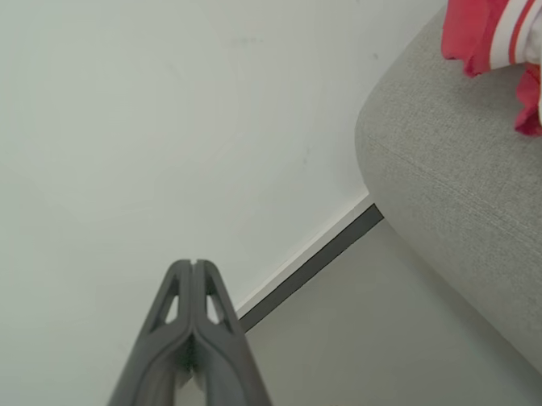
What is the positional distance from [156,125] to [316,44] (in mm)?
279

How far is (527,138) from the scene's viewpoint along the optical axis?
0.266 meters

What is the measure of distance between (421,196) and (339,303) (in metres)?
0.450

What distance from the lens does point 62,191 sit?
2.135ft

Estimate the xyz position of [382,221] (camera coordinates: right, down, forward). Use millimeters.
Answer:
(209, 37, 813)

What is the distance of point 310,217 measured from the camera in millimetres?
785

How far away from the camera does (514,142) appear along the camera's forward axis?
10.78 inches

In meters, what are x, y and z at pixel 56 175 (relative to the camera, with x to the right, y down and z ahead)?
(-0.372, -0.052, 0.637)

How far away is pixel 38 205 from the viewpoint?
2.135ft

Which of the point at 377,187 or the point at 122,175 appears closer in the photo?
the point at 377,187

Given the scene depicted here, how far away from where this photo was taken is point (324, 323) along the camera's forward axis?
74.7 cm

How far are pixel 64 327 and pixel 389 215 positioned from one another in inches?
27.41

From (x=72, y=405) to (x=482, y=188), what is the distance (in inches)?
39.10

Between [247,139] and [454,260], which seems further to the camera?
[247,139]

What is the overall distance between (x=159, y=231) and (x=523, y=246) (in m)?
0.593

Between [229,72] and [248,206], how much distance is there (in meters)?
0.237

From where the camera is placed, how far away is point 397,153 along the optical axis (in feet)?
1.239

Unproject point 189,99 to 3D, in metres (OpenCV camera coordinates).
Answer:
(-0.134, -0.167, 0.643)

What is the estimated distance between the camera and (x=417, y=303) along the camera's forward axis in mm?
650

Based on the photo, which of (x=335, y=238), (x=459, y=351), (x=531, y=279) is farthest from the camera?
(x=335, y=238)

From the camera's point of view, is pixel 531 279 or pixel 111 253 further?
pixel 111 253

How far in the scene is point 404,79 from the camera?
406 millimetres

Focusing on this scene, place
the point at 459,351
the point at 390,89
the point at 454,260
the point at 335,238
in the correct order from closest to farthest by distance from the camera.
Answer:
the point at 454,260, the point at 390,89, the point at 459,351, the point at 335,238
